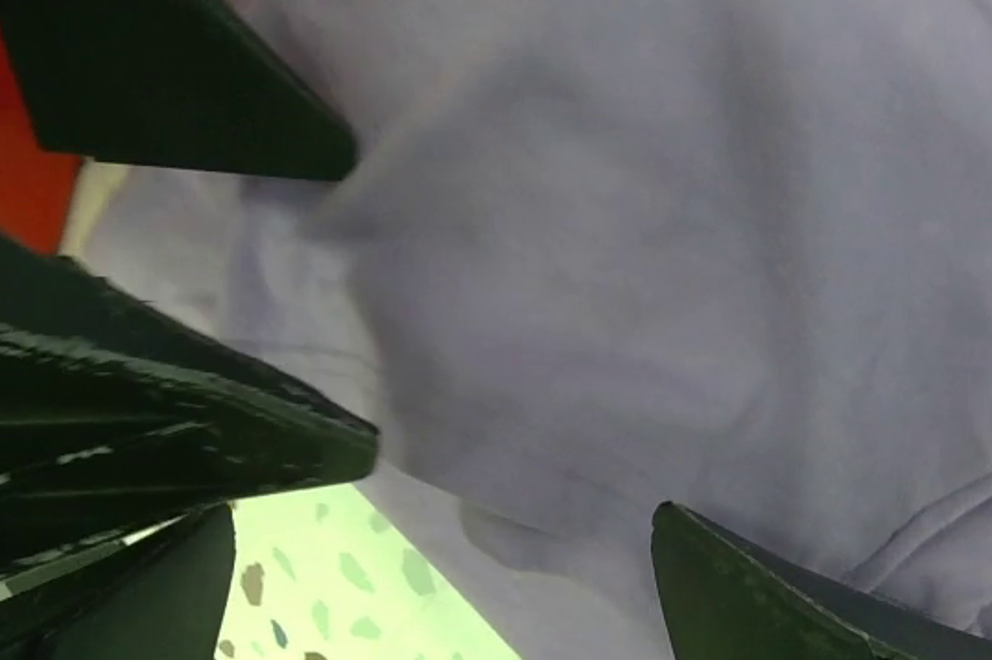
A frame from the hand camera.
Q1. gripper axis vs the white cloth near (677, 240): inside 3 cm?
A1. Nope.

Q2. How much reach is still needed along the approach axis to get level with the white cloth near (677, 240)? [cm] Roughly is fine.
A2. 5

